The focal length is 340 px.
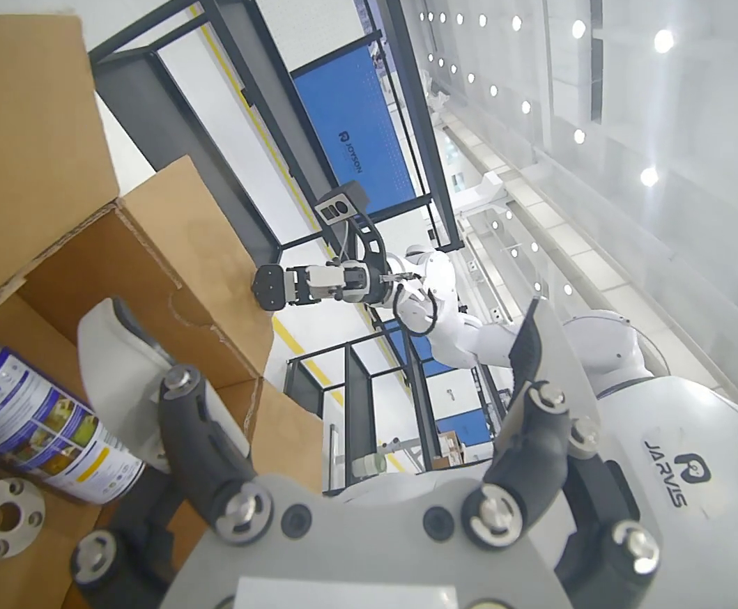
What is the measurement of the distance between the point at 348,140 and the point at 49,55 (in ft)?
9.52

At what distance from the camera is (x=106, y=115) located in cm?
44.7

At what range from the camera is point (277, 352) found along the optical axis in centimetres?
190.9

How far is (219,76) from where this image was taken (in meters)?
2.25

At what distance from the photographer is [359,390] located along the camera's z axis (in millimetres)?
1781

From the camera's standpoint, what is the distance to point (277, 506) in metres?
0.06

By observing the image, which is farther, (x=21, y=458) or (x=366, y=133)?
(x=366, y=133)

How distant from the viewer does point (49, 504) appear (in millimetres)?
270

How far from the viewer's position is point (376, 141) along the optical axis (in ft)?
9.09

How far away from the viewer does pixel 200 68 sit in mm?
2067

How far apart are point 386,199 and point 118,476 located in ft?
10.30

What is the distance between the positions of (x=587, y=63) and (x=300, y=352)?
6109 millimetres

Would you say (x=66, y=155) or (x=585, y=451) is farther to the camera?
(x=66, y=155)

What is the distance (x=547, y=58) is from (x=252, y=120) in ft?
17.90

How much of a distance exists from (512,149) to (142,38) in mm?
6943

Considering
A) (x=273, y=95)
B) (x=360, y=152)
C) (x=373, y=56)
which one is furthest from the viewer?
(x=360, y=152)

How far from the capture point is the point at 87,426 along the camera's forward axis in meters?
0.26

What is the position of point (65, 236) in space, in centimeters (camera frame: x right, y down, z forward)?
(-17.7, -3.9, 18.3)

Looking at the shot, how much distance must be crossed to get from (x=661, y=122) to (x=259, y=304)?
6.02 metres

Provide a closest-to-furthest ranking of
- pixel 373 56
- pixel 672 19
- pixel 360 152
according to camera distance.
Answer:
pixel 373 56
pixel 360 152
pixel 672 19

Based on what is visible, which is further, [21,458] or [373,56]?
[373,56]

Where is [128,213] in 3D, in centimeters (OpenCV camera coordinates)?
(-18.7, -7.0, 24.9)

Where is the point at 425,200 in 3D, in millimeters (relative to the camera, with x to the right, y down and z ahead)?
(215, -396, 1251)
